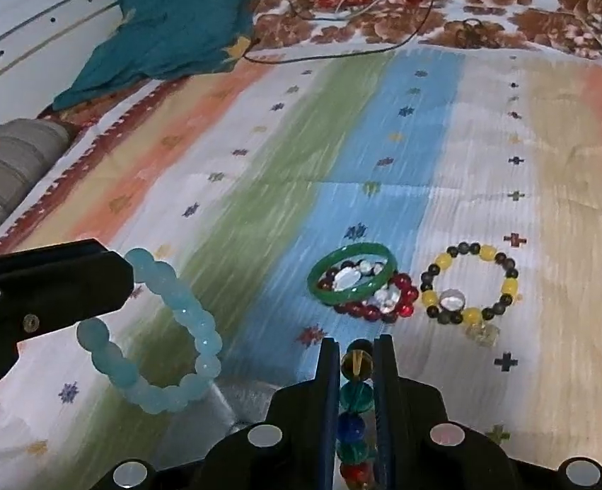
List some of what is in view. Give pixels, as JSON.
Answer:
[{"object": "multicoloured bead bracelet", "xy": [356, 424]}]

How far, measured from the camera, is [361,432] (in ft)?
0.374

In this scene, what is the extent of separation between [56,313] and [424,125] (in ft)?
1.556

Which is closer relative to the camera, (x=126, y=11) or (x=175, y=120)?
(x=175, y=120)

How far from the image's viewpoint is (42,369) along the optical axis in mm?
340

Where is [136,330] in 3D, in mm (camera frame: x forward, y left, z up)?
(352, 144, -72)

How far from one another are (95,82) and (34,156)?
0.278m

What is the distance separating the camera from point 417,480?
6.8 cm

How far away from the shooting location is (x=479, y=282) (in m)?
0.313

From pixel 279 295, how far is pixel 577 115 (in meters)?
0.432

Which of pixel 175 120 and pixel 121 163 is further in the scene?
pixel 175 120

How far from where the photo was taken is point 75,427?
29.0cm

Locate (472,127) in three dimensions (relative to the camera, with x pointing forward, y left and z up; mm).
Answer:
(471, -198, 139)

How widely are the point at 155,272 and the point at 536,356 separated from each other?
0.807 feet

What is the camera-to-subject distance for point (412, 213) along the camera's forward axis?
0.387 m

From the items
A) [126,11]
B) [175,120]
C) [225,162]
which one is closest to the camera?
[225,162]

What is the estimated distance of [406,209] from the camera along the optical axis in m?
0.394

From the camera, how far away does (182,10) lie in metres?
0.869
